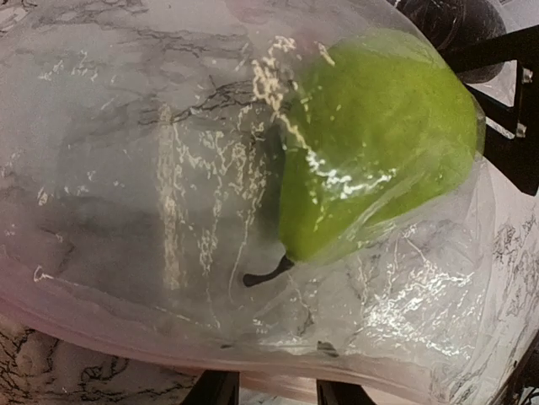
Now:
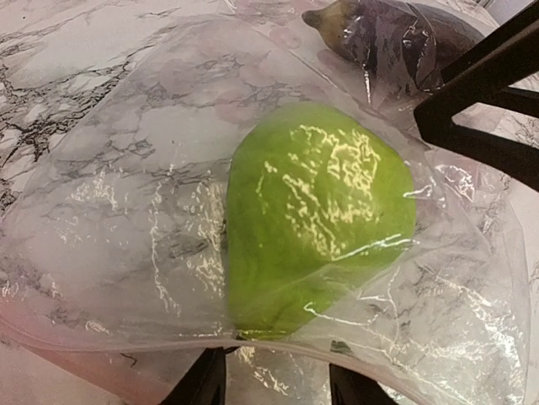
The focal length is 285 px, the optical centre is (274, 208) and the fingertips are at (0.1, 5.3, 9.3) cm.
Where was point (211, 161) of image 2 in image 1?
[208, 34]
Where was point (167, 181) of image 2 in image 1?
[154, 43]
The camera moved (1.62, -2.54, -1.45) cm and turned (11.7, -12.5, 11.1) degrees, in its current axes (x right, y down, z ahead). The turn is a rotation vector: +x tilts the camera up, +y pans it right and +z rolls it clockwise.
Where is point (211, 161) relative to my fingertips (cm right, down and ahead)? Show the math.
Same point in image 1: (208, 34)
Lens distortion: too large to triangulate
Estimated depth ≈ 14.4 cm
Right of the camera = (x - centre x) · depth / focal length = (211 - 274) · 14.4 / 285 = -3.2 cm
Down from the camera = (y - centre y) · depth / focal length = (161 - 208) · 14.4 / 285 = -2.4 cm
Offset = (right, down, depth) - fingertips = (-3.2, -2.4, 14.4) - (0.1, 5.3, 9.3) = (-3.3, -7.7, 5.1) cm
Between the fingers? no
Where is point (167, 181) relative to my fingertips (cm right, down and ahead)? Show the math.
Same point in image 1: (154, 43)
Lens distortion: too large to triangulate
Estimated depth ≈ 13.5 cm
Right of the camera ≈ -5.4 cm
Down from the camera ≈ -1.3 cm
Offset = (right, down, depth) - fingertips = (-5.4, -1.3, 13.5) - (0.1, 5.3, 9.3) = (-5.5, -6.6, 4.2) cm
Between the fingers? no
